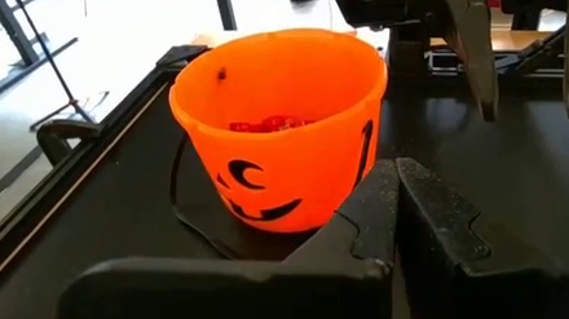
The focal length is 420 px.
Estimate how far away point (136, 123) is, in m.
0.541
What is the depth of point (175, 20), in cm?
303.3
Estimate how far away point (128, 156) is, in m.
0.485
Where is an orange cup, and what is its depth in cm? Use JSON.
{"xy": [301, 72], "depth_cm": 42.3}
